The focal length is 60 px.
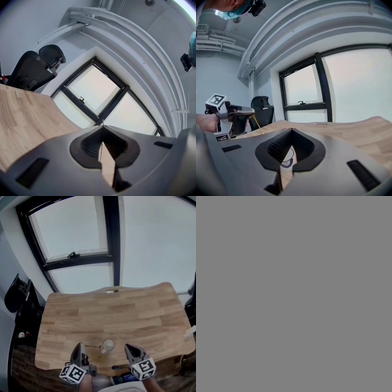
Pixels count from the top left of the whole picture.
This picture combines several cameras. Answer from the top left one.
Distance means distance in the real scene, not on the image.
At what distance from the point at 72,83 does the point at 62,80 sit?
7.87 inches

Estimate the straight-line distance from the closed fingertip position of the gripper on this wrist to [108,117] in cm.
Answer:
98.6

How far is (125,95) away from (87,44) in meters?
1.208

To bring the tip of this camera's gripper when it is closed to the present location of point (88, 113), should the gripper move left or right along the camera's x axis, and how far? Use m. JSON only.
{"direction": "left", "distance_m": 0.172}

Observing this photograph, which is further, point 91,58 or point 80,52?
point 91,58

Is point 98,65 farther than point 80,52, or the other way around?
point 98,65

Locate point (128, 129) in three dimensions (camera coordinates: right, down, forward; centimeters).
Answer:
(64.1, 67.0, 104.9)

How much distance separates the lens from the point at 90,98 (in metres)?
1.023

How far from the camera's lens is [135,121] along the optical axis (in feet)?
3.577

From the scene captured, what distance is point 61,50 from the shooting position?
14.25 inches

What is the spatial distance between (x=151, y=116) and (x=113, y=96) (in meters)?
1.165

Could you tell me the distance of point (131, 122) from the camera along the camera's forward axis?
3.535ft

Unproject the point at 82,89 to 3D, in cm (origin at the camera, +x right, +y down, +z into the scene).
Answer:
(-28.6, -14.8, 101.8)

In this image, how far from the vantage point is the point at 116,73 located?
3.403 feet

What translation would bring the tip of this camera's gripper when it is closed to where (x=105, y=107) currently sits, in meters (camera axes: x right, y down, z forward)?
(0.122, 0.118, 0.884)

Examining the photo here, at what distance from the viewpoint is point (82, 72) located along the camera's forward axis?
1.020 meters

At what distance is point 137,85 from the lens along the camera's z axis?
0.868 meters

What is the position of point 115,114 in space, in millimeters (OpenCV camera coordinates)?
(339, 321, 1052)

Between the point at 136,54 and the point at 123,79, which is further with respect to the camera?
the point at 123,79

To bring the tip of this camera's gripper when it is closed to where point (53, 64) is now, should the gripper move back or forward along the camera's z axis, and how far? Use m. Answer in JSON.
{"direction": "forward", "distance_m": 0.295}

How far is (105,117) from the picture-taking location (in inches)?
36.45

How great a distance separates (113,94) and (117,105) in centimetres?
22.9

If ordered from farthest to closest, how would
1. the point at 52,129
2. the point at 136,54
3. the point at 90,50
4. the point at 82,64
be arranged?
the point at 82,64 → the point at 90,50 → the point at 136,54 → the point at 52,129

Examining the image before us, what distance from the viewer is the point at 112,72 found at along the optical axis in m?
1.068

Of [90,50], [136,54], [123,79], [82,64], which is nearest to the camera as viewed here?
[136,54]

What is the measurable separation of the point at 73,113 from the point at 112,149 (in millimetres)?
991

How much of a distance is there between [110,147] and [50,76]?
78.0 cm
